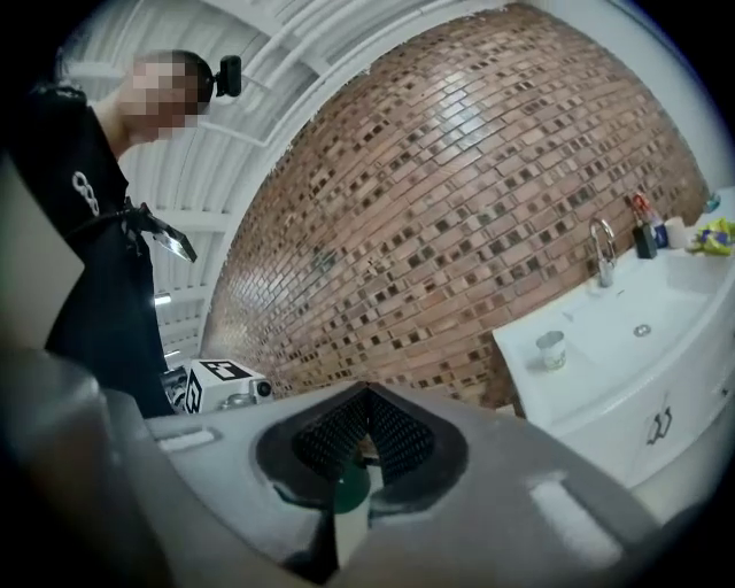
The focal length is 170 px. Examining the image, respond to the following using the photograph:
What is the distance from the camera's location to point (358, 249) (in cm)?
84.5

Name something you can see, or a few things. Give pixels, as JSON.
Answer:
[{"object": "cup", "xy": [552, 348]}]

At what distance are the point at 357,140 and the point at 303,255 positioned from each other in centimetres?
72.7

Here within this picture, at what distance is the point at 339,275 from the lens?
0.924m

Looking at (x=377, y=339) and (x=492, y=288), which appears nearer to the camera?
(x=492, y=288)

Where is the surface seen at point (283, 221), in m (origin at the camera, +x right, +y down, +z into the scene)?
(-0.590, -0.511, 1.083)

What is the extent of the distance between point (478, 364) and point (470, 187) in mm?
739

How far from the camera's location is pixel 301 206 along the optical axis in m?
0.986

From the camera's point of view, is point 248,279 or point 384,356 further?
point 248,279

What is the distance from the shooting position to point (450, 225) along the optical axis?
2.070ft

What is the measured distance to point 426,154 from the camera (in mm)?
614

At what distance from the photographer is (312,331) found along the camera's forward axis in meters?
1.099

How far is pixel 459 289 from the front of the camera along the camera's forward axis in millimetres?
657

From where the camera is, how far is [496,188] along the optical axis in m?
0.519

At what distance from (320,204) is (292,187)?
0.326 metres

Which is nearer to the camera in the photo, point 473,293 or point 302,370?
point 473,293

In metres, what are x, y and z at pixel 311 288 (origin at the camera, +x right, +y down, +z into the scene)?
(-0.347, -0.037, 1.040)

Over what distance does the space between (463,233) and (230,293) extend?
227.3cm
